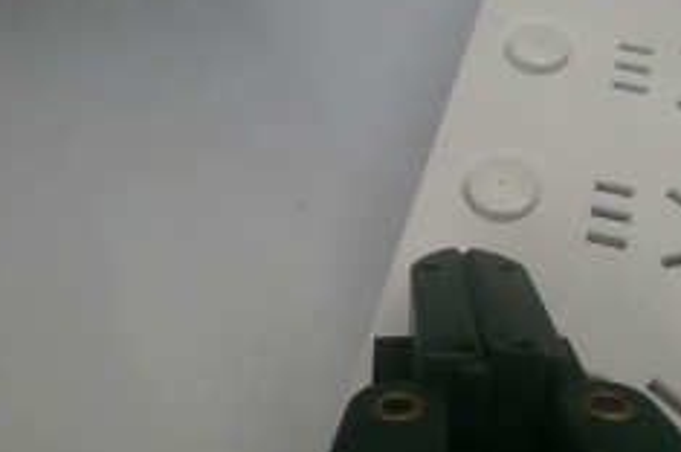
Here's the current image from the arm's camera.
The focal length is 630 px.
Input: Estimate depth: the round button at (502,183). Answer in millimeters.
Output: Around 131 mm.
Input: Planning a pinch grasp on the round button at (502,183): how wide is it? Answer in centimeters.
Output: Around 1.5 cm.
